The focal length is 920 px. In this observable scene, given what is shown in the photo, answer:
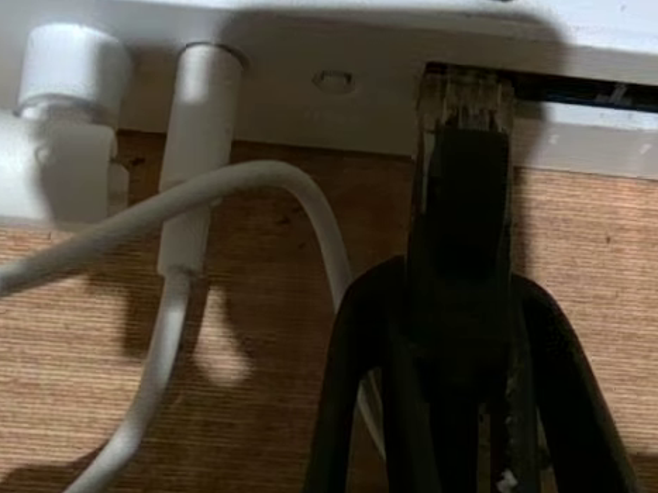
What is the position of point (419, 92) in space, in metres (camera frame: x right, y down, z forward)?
(0.011, -0.019, 0.115)

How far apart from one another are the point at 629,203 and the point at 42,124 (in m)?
0.09

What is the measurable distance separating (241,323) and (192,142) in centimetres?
3.1

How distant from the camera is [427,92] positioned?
0.11 meters

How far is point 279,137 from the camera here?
0.13 meters

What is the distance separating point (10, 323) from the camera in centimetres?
12.8

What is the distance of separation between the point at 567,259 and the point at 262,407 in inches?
1.98

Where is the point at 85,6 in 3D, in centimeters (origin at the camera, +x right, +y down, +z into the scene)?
(-2.6, -2.6, 10.4)

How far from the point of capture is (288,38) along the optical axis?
4.20 inches

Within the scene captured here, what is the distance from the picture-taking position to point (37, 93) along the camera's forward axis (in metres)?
0.11

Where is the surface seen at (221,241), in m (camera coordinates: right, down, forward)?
(-0.015, 0.000, 0.133)

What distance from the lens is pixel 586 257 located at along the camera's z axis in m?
0.14

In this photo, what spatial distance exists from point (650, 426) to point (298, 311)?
53 mm

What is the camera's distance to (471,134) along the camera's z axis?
4.19 inches

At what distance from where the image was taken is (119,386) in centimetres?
12.5

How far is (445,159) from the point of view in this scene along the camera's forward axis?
0.346 ft
